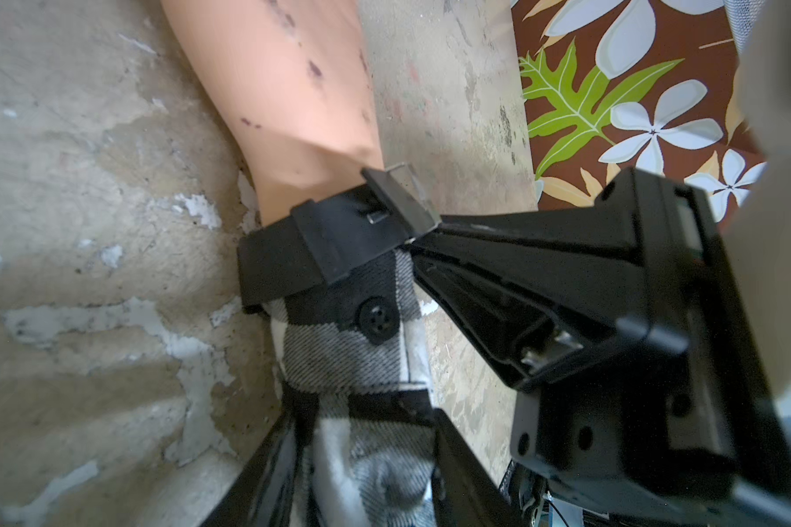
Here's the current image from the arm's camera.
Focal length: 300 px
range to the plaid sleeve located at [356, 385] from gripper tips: 22mm
